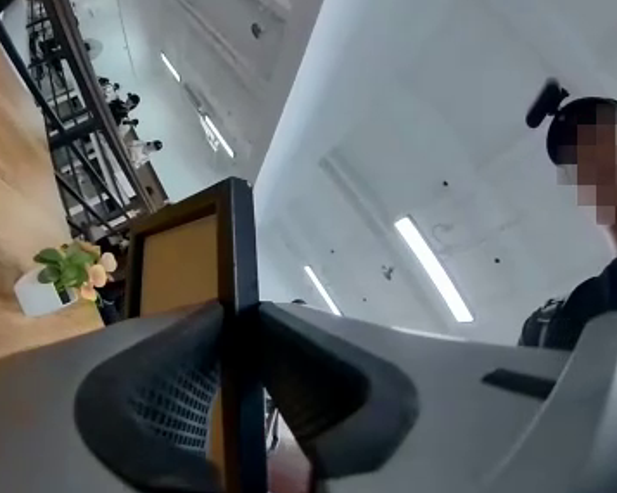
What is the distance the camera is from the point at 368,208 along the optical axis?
3590 mm

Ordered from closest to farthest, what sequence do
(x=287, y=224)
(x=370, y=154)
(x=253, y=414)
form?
(x=253, y=414) < (x=370, y=154) < (x=287, y=224)

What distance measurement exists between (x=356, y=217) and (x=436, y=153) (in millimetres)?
1553

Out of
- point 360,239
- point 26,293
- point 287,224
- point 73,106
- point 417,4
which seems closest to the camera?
point 26,293

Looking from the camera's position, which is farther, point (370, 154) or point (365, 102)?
point (370, 154)

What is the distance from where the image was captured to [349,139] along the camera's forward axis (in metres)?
3.331

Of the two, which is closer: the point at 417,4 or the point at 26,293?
the point at 26,293

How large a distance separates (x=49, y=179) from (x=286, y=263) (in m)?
5.601

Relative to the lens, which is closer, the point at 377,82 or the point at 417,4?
the point at 417,4

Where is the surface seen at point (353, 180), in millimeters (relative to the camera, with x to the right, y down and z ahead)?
(641, -881, 3608)

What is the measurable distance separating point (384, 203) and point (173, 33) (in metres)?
5.518

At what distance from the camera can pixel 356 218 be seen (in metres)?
4.003

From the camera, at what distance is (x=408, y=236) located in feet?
8.304

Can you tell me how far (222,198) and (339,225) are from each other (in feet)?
14.223

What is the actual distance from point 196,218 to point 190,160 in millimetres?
5863

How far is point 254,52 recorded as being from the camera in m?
3.144

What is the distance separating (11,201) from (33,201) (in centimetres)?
10.9

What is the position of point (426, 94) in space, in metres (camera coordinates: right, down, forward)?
(1.245, -1.407, 2.307)

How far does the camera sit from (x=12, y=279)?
0.229 m

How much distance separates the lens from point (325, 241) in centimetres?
497.7

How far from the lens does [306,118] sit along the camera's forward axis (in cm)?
216.2

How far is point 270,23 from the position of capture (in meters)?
2.622

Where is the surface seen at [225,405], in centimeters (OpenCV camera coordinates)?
(-3.1, 7.0, 10.5)
